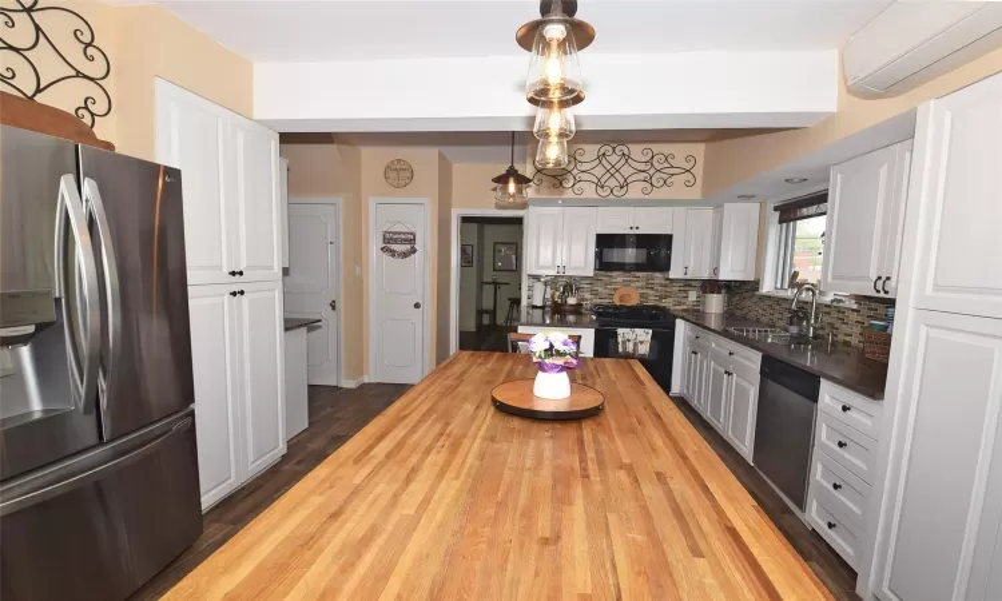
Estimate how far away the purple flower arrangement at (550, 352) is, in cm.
161.2
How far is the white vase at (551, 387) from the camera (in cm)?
167.1
